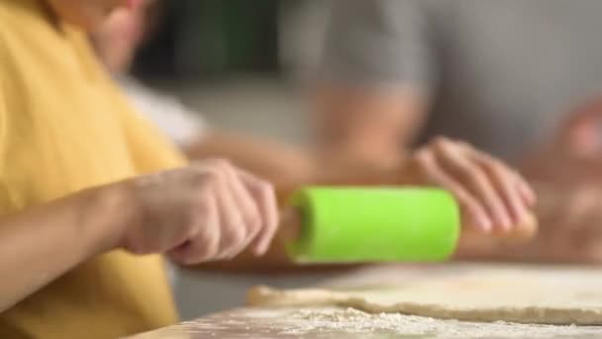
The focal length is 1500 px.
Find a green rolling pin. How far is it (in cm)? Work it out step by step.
Location: (374, 225)
Opposite edges: (299, 225), (459, 225)
Apparent size = 459 - 299 = 160 px
Actual size: about 10.5 cm
Distance = focal length * actual size / apparent size = 1500 * 10.5 / 160 = 98.4 cm
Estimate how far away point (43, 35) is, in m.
1.002
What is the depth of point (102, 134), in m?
1.005
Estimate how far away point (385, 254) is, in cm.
99.6
